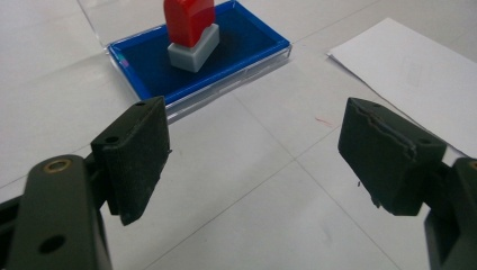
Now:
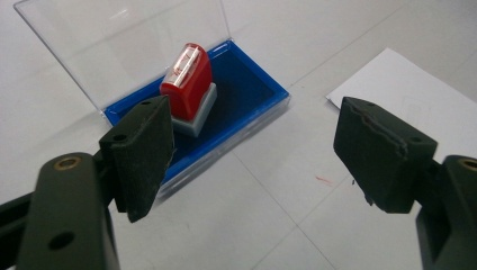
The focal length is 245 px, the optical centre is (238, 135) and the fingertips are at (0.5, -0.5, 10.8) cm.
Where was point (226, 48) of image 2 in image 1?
[231, 6]
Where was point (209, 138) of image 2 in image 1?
[209, 74]
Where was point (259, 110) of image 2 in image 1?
[260, 55]
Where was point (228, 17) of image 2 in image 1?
out of view
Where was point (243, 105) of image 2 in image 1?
[244, 50]
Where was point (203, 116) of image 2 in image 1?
[204, 52]
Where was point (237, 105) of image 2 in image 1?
[239, 50]
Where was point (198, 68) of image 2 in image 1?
[203, 2]
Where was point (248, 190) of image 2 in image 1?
[245, 126]
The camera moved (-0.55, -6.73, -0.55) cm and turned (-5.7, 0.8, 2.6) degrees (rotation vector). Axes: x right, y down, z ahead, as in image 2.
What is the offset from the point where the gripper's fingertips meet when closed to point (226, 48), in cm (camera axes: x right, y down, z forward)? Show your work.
Match in image 1: (231, 6)
Lens distortion: small
Without the rotation = (231, 6) rotated by (5.7, -0.8, -2.6) degrees = (220, -26)
Parallax in y = -26 - 48 = -74 px
Pixels from centre = -26 - 135 = -161 px
Depth = (focal length · move down - pixels from centre · move ahead) / parallax = (245 · (-6.73) - (-161) · (-0.55)) / (-74) = (-1648.85 - 88.55) / (-74) = -1737.4 / (-74) = 23.5 cm
Right of the camera = (x - centre x) · depth / focal length = (226 - 238) · 23.5 / 245 = -1.2 cm
Down from the camera = (y - centre y) · depth / focal length = (48 - 135) · 23.5 / 245 = -8.3 cm
From the fingertips = (right, down, depth) - fingertips = (-1.2, -8.3, 23.5) - (0.5, -0.5, 10.8) = (-1.7, -7.8, 12.7) cm
Would closing now pinch that exact spot? no
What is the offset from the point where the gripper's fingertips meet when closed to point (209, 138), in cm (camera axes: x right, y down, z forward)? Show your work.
Match in image 1: (209, 74)
Lens distortion: small
Without the rotation = (209, 74) rotated by (5.7, -0.8, -2.6) degrees = (201, 49)
Parallax in y = 49 - 138 = -89 px
Pixels from centre = 49 - 135 = -86 px
Depth = (focal length · move down - pixels from centre · move ahead) / parallax = (245 · (-6.73) - (-86) · (-0.55)) / (-89) = (-1648.85 - 47.3) / (-89) = -1696.15 / (-89) = 19.1 cm
Right of the camera = (x - centre x) · depth / focal length = (209 - 238) · 19.1 / 245 = -2.3 cm
Down from the camera = (y - centre y) · depth / focal length = (138 - 135) · 19.1 / 245 = 0.2 cm
From the fingertips = (right, down, depth) - fingertips = (-2.3, 0.2, 19.1) - (0.5, -0.5, 10.8) = (-2.8, 0.7, 8.3) cm
Would closing now pinch that exact spot? no
